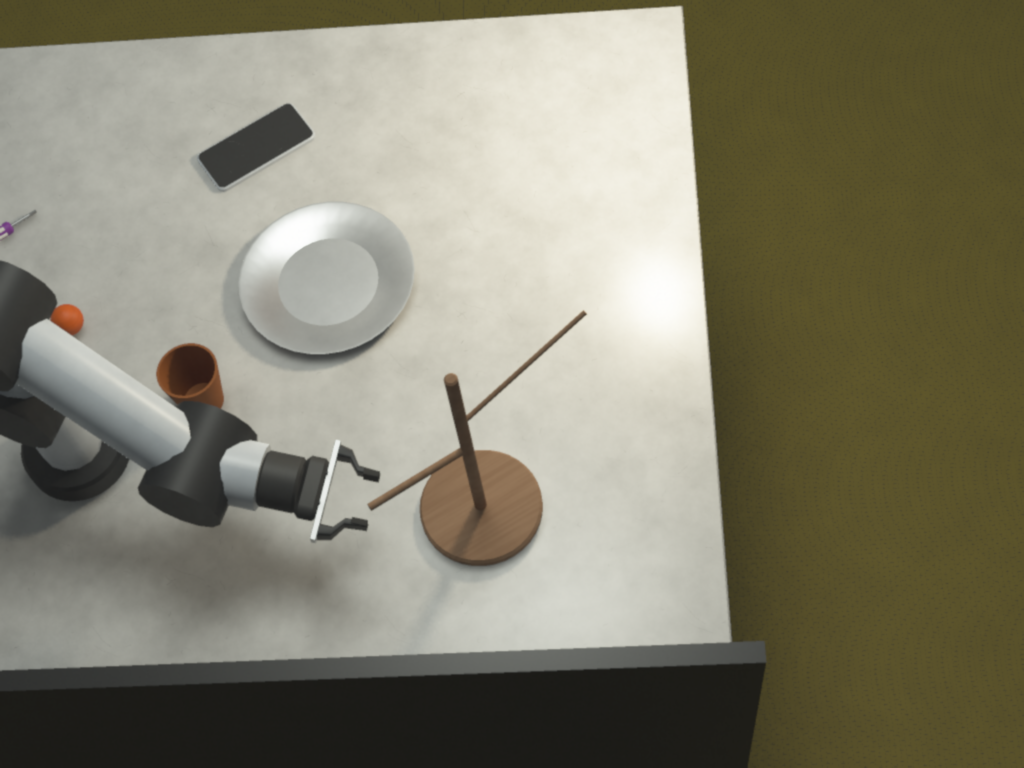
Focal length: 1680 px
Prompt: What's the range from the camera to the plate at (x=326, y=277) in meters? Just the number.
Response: 2.08

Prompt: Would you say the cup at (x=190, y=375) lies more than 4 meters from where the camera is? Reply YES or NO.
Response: NO

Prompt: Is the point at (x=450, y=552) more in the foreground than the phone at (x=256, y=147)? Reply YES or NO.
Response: YES

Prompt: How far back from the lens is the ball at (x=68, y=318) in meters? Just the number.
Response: 2.05

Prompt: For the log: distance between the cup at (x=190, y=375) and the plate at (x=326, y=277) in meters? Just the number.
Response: 0.21

